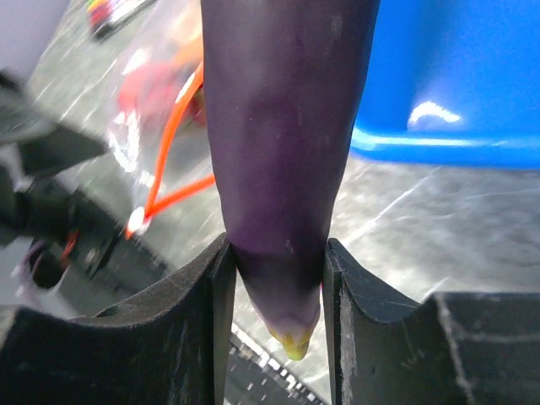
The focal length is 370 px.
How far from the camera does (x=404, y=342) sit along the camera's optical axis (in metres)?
0.043

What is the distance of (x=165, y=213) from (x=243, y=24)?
37.8cm

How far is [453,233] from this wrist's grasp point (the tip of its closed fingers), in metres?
0.203

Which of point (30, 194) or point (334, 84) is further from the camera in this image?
point (30, 194)

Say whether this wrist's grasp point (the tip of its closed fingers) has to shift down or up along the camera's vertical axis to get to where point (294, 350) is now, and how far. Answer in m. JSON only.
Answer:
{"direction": "down", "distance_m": 0.048}

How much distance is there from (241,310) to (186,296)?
295mm

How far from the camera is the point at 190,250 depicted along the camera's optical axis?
41.2 cm

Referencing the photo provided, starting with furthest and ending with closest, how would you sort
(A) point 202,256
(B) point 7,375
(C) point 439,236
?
(C) point 439,236 → (A) point 202,256 → (B) point 7,375

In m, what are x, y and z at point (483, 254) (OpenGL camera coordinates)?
(0.169, -0.041, -0.277)

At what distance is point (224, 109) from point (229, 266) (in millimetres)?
47

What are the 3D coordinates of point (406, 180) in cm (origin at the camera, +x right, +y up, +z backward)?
(12.1, 1.9, -31.6)

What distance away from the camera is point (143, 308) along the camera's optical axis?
0.079m

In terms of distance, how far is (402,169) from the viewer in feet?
1.048

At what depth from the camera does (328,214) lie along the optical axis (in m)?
0.123

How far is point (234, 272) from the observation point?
0.123 m

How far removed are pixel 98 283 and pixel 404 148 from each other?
1.337 feet

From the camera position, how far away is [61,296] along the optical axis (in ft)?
1.603

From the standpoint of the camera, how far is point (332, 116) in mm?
97

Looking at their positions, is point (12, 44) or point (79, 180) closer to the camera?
point (79, 180)

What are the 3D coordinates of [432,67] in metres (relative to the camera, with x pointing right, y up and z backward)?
(0.148, 0.123, -0.322)

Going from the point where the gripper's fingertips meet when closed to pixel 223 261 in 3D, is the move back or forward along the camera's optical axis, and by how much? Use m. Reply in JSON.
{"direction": "back", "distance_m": 0.033}

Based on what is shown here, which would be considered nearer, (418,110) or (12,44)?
(418,110)

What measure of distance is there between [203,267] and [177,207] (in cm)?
33.6

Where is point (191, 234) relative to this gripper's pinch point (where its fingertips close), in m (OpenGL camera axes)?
(-0.092, -0.017, -0.266)

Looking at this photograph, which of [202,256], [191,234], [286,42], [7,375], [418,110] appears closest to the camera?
[7,375]

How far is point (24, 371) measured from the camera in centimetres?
3.6
